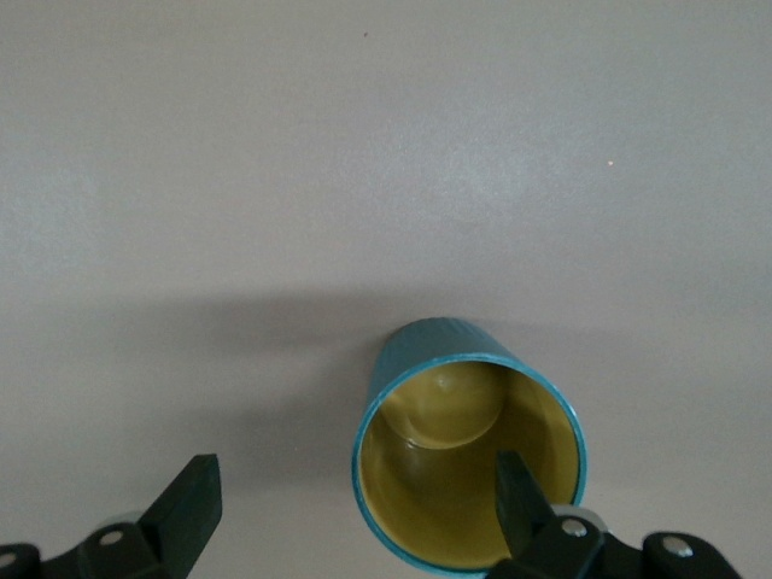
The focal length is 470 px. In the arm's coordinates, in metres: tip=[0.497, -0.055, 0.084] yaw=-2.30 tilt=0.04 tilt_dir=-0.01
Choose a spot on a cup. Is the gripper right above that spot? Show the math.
Cup: at (454, 401)
Going straight down, the gripper lands at: (358, 461)
Gap right in the image ≈ 0.044 m
Gap up in the image ≈ -0.005 m, ignoring height (the point only appears above the landing spot because of the viewpoint)
Image right, in the arm's axes = (cos(yaw), sin(yaw)) = (cos(-2.30), sin(-2.30)) = (-0.666, -0.746)
Image up, in the arm's axes = (-sin(yaw), cos(yaw)) = (0.746, -0.666)
Move = gap right · image right + gap up · image up = 0.044 · (-0.666, -0.746) + (-0.005) · (0.746, -0.666) = (-0.033, -0.029) m
Target = tip + move = (0.497, -0.055) + (-0.033, -0.029) = (0.464, -0.084) m
Distance to move = √((-0.033)² + (-0.029)²) = 0.044 m
Lined up (within 0.02 m)? 0.044 ≥ 0.02, so no
